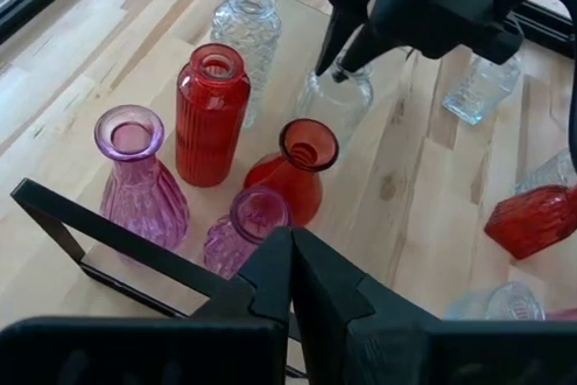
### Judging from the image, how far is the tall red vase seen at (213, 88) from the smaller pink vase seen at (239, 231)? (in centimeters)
About 9.3 cm apart.

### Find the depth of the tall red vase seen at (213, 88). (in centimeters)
Maybe 24.0 cm.

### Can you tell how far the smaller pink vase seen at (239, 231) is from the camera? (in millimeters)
214 mm from the camera.

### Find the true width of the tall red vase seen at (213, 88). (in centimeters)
Roughly 4.7 cm.

